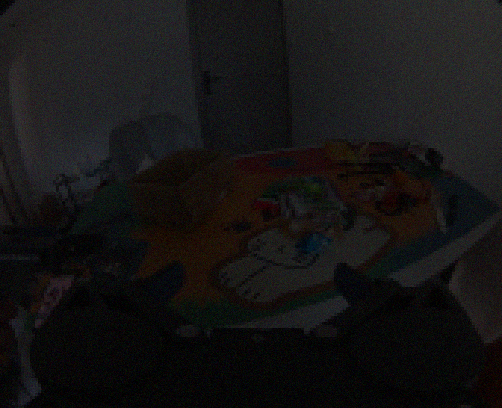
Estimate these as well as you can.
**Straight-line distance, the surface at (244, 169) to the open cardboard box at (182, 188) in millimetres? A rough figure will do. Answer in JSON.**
{"estimate_mm": 327}

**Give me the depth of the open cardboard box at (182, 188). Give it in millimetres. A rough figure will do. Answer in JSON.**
{"estimate_mm": 398}

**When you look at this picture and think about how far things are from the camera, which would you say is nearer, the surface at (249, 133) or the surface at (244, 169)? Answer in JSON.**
{"estimate": "surface at (244, 169)"}

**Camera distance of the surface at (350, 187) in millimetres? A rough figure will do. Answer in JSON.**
{"estimate_mm": 553}

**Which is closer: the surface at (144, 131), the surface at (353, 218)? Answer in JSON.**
{"estimate": "surface at (353, 218)"}

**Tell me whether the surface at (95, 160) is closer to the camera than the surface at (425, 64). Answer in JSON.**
{"estimate": false}

